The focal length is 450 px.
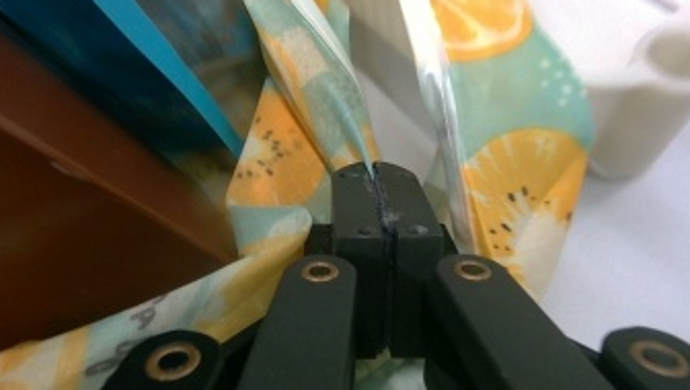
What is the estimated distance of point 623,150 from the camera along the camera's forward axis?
105 millimetres

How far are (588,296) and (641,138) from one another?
0.038 metres

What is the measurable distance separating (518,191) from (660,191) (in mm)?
52

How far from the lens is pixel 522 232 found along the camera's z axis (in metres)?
0.086

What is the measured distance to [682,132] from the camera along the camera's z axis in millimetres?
117

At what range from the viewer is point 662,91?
3.33 inches

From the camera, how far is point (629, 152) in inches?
4.13

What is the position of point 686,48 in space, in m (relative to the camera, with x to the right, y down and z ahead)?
(0.067, -0.029, 0.086)

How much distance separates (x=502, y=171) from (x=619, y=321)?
4.8 cm

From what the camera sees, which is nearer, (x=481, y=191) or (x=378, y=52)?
(x=481, y=191)

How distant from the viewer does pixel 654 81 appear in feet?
0.278

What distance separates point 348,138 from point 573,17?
92 mm

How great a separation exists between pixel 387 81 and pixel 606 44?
0.218 ft

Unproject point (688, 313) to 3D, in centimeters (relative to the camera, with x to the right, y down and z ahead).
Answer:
(7.6, 2.6, 9.9)

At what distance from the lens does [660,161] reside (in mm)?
115

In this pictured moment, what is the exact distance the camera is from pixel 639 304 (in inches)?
4.00

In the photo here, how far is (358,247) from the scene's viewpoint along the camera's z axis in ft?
0.241

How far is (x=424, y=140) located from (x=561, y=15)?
0.201ft

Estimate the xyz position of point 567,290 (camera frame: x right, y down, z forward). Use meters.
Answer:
(0.053, 0.023, 0.106)
